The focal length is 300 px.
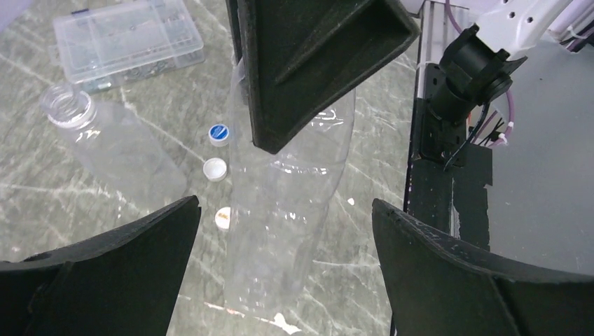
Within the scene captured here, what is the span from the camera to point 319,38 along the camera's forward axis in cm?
10.8

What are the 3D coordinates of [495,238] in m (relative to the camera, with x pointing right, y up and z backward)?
(0.271, -0.093, -0.407)

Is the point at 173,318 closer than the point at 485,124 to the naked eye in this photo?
Yes

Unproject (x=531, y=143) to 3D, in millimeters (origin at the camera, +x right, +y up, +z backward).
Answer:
(381, 43, -484)

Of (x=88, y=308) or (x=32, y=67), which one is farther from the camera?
(x=32, y=67)

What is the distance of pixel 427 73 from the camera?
532 mm

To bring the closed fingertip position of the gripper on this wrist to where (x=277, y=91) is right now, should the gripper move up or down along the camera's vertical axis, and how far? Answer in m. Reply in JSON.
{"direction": "up", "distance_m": 0.049}

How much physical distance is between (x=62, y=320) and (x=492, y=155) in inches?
21.23

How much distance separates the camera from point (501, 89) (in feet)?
1.234

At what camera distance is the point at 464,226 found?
16.17 inches

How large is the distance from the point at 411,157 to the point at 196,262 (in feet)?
1.105

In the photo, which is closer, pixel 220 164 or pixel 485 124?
pixel 220 164

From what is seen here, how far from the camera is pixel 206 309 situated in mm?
347

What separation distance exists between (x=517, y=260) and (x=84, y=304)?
1.581ft

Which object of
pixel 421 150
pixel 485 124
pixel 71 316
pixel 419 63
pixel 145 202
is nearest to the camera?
pixel 71 316

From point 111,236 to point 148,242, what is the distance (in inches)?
0.46

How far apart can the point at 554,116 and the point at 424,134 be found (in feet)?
0.827

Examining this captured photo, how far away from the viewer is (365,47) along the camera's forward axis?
116 mm

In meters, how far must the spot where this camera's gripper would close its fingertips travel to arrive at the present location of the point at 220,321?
0.260

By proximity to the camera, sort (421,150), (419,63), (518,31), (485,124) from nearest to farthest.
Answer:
(518,31)
(421,150)
(485,124)
(419,63)

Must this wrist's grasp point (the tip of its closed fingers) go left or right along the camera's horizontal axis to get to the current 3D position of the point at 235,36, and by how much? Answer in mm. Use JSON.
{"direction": "left", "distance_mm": 25}

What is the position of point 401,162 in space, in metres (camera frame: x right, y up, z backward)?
(0.158, 0.012, -0.454)

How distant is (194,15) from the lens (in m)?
0.562

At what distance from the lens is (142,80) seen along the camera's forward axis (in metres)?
0.485

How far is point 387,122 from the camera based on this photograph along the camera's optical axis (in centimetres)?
48.4

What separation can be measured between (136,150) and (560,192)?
1.880ft

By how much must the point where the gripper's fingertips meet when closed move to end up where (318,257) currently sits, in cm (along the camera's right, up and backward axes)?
(3.4, -9.4, -23.3)
